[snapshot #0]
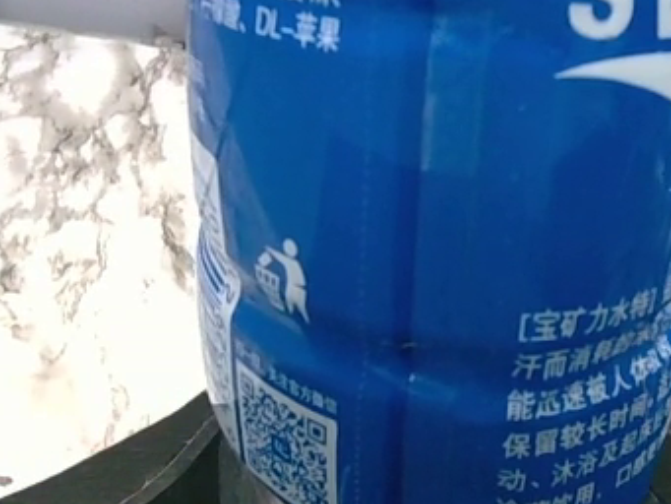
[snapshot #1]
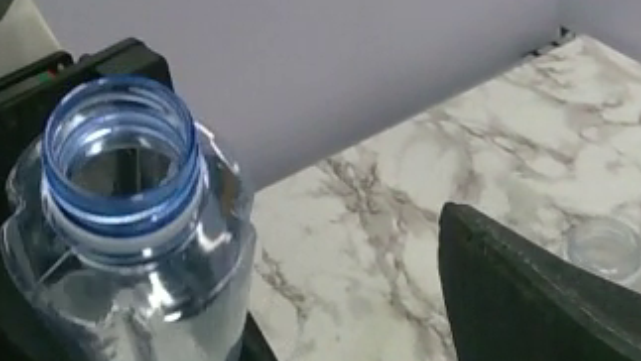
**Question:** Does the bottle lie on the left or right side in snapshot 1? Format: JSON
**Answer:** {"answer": "left"}

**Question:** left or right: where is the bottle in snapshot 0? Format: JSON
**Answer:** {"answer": "right"}

